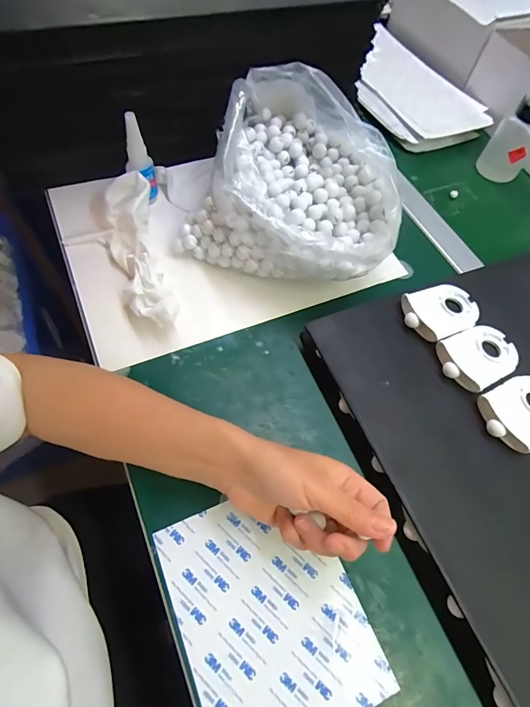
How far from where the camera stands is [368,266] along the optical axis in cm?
39.9

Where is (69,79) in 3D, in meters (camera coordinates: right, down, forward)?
(-0.205, -0.286, 0.405)

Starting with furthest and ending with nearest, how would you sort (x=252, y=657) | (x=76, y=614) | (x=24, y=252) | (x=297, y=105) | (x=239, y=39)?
(x=24, y=252), (x=297, y=105), (x=239, y=39), (x=76, y=614), (x=252, y=657)

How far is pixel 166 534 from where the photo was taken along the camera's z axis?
0.316 m

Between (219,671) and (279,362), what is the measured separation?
0.264 meters

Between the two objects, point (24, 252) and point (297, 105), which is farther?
point (24, 252)

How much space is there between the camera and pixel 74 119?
451mm

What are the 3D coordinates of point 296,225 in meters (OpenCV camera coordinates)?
(0.032, -0.130, 0.399)

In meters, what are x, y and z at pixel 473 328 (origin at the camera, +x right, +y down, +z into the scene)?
(0.218, -0.025, 0.410)

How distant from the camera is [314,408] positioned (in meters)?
0.385

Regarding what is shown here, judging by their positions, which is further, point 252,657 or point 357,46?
point 357,46

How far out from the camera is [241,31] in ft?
1.407

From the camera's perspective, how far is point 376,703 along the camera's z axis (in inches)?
10.90

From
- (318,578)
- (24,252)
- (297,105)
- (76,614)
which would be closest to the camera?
(318,578)

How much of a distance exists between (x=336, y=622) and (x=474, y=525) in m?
0.148

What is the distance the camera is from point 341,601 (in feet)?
1.005

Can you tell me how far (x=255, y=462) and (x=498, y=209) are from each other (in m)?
0.628

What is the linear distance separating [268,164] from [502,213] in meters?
0.441

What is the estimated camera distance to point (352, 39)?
1.595 ft

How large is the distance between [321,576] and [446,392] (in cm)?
20.5

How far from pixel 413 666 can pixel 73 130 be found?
2.083ft

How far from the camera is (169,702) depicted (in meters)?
0.494

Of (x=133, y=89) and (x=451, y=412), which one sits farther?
(x=133, y=89)
